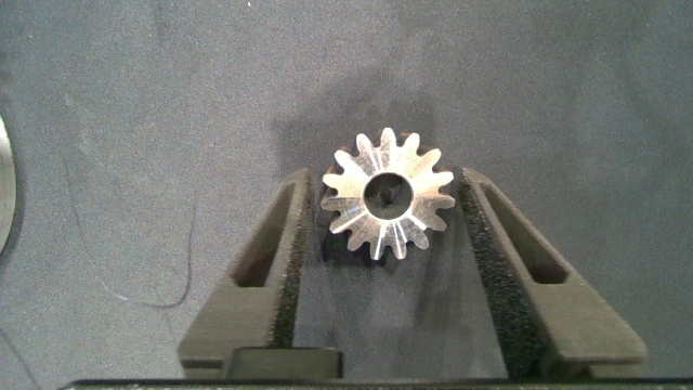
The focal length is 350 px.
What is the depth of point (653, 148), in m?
0.131
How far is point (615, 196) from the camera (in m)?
0.135
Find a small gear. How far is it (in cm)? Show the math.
Pixel: (388, 198)
Endpoints: (388, 128), (388, 245)
Size in the image = 245 - 128 = 117 px
Physical size ≈ 3.7 cm
Depth = focal length * physical size / size in the image = 350 * 3.7 / 117 = 11.1 cm
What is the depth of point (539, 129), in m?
0.130
